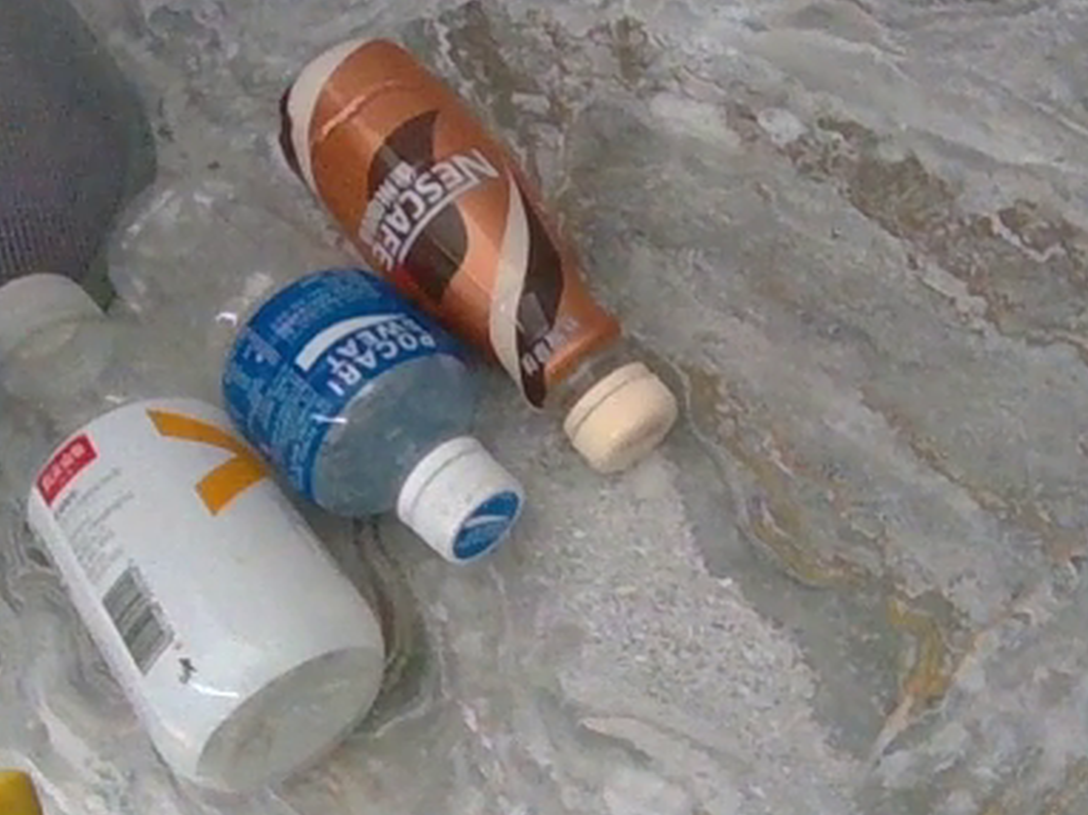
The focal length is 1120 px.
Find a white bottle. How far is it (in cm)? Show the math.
Position in the image: (243, 645)
Opposite edges: (62, 579), (260, 465)
Apparent size = sqrt((260 - 62)^2 + (579 - 465)^2) = 228 px
Physical size: about 6.1 cm
Depth = focal length * physical size / apparent size = 1120 * 6.1 / 228 = 30.0 cm
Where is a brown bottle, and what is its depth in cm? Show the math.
Position in the image: (437, 203)
Opposite edges: (309, 63), (653, 447)
Apparent size = sqrt((653 - 309)^2 + (447 - 63)^2) = 516 px
Physical size: about 16.5 cm
Depth = focal length * physical size / apparent size = 1120 * 16.5 / 516 = 35.8 cm
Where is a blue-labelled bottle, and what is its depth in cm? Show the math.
Position in the image: (348, 388)
Opposite edges: (261, 299), (500, 539)
Apparent size = sqrt((500 - 261)^2 + (539 - 299)^2) = 339 px
Physical size: about 9.9 cm
Depth = focal length * physical size / apparent size = 1120 * 9.9 / 339 = 32.7 cm
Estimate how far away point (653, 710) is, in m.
0.31
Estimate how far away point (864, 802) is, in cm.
29.0
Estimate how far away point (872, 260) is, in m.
0.35
